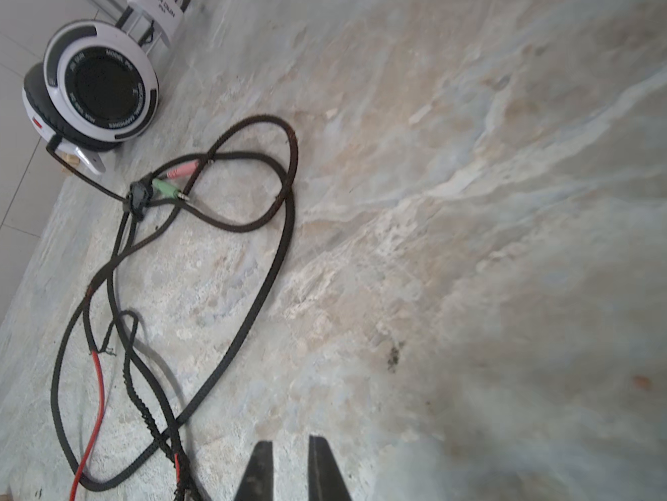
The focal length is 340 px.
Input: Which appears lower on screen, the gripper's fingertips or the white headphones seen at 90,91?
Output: The gripper's fingertips.
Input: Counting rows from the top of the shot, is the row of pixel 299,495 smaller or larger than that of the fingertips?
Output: Larger.
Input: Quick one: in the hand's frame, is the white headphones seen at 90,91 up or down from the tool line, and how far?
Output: Up: 8.0 cm.
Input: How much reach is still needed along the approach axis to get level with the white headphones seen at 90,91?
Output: Approximately 28.9 cm.
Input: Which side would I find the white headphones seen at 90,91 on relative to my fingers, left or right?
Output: left
